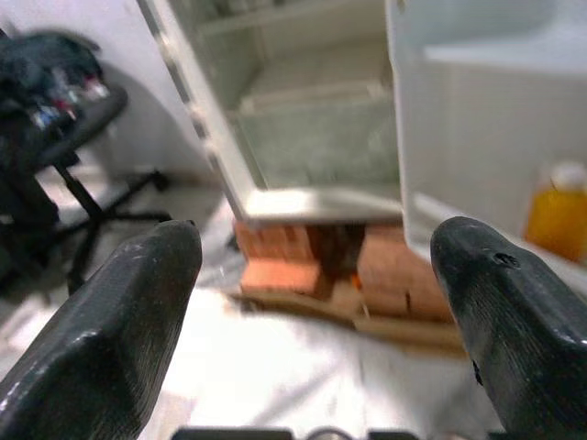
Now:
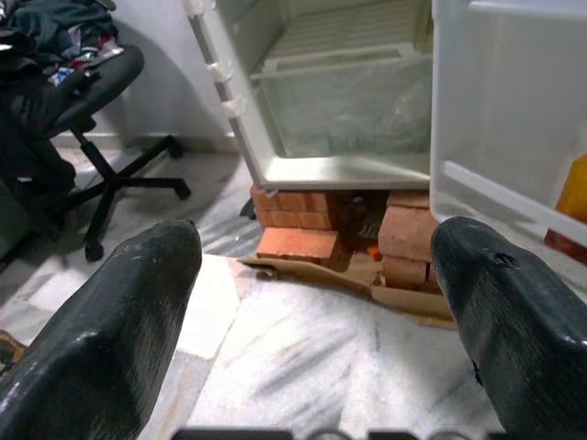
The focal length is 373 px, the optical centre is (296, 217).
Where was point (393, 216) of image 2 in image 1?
[372, 247]
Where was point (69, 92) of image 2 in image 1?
[51, 129]
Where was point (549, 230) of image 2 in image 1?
hidden
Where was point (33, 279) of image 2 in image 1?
[13, 318]
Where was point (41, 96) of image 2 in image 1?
[24, 136]
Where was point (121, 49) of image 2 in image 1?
[105, 88]
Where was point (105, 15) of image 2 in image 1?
[88, 55]
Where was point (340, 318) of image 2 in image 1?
[325, 350]
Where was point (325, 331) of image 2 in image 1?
[310, 363]
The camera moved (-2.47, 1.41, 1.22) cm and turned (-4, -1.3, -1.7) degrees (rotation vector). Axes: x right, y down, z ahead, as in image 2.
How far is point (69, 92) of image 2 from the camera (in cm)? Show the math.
Match in image 1: (51, 129)
Lens distortion: small
Without the rotation = (51, 129) rotated by (4, 1.3, 1.7) degrees = (61, 95)
Shift in x = 61 - 69 = -8 px, too small to triangulate
Depth ≈ 96.9 cm
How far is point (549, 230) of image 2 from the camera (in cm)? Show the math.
Match in image 1: hidden, so can't triangulate
Depth ≈ 48.7 cm
